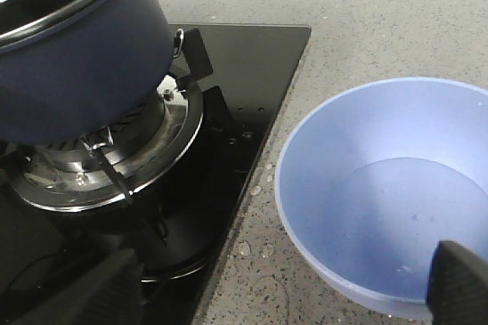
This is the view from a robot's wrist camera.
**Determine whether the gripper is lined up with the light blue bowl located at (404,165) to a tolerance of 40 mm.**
No.

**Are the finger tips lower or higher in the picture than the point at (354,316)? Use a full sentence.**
In the picture, the finger tips appear higher than the point at (354,316).

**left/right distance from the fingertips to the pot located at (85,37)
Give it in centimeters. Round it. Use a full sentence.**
To line the gripper up with the pot located at (85,37), it needs to move 12 cm to the left.

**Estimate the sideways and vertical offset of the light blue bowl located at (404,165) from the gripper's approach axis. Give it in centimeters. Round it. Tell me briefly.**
It's 8 cm to the right and 4 cm down.

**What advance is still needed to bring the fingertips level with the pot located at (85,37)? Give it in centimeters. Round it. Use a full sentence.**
The approach-axis offset between the TCP and the pot located at (85,37) is 17 cm.

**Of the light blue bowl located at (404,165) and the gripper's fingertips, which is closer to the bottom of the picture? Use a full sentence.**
The gripper's fingertips are nearer the bottom of the picture than the light blue bowl located at (404,165).

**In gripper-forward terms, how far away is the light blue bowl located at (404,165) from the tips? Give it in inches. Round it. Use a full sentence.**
The approach-axis offset between the TCP and the light blue bowl located at (404,165) is 7 in.

